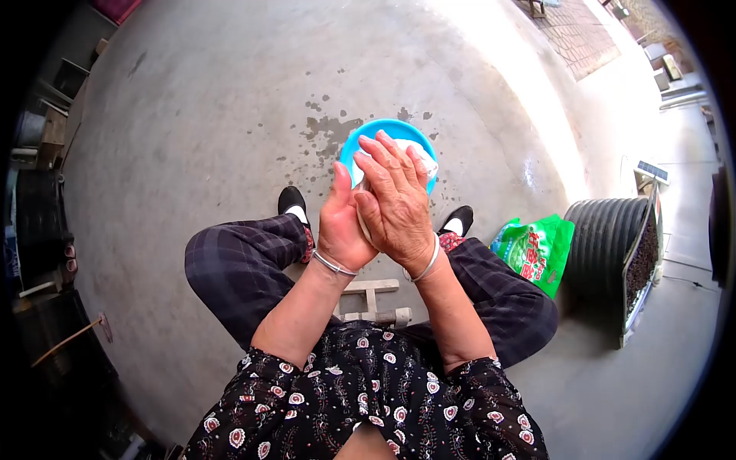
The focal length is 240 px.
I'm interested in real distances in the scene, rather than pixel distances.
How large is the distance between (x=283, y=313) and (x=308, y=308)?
3.8 cm

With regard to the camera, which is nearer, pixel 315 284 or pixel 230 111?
pixel 315 284

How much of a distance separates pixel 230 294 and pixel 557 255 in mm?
691

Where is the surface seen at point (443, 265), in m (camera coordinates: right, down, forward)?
(0.091, 0.045, 0.272)

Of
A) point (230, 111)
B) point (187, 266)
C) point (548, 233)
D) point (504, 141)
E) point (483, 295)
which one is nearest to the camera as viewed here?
point (187, 266)

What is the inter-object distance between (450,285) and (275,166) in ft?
2.040

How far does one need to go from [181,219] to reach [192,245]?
616 mm

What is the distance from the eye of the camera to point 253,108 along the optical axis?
652 millimetres

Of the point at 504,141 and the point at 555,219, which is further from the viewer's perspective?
the point at 504,141

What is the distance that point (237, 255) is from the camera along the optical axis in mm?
275

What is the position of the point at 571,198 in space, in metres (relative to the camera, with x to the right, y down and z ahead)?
(0.922, -0.137, 0.769)

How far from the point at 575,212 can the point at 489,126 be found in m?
0.541

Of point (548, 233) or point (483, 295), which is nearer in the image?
point (483, 295)

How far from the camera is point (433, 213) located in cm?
73.2

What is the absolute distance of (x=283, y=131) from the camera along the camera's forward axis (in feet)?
2.192

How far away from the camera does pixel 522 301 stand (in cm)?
33.8

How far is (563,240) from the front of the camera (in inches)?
18.12

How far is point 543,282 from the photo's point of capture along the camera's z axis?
0.462 meters

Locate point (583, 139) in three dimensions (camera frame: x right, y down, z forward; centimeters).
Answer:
(112.4, -46.5, 77.2)

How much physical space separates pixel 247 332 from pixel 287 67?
79.0cm

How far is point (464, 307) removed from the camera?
28.0cm

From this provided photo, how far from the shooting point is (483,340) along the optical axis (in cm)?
27.4

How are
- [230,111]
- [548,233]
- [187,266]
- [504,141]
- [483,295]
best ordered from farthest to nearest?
[504,141]
[230,111]
[548,233]
[483,295]
[187,266]
